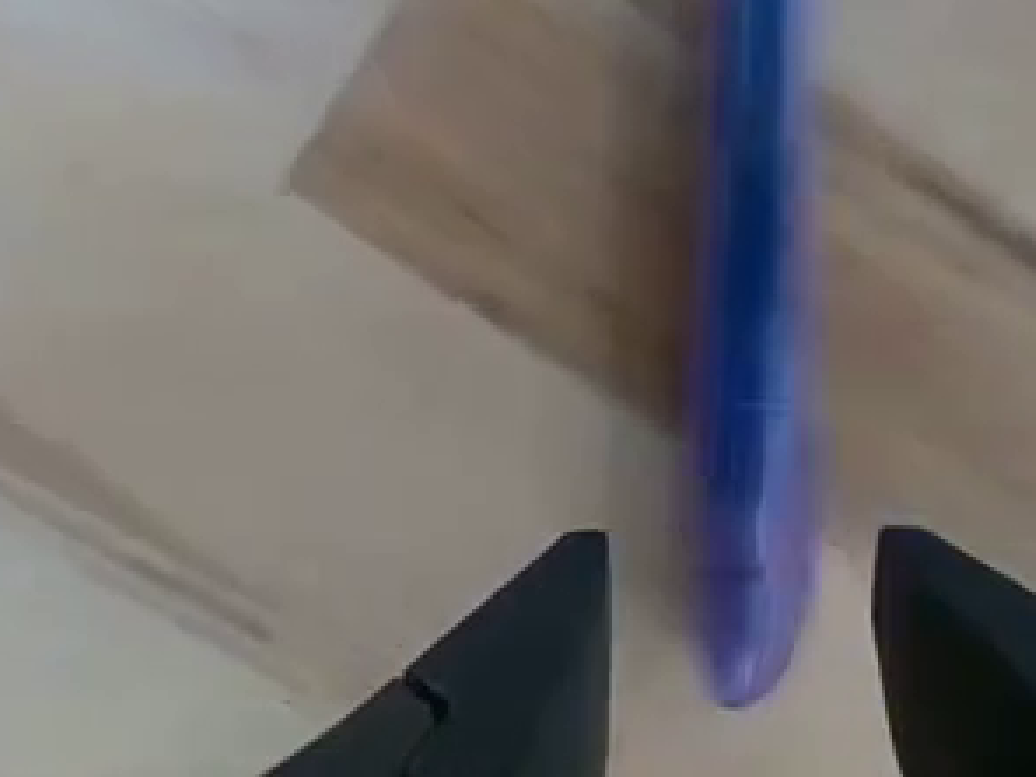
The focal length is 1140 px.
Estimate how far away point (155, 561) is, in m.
0.127
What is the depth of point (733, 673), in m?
0.136
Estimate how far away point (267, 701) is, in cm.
13.4
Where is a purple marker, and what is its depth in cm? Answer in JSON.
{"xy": [750, 274], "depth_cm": 11.9}
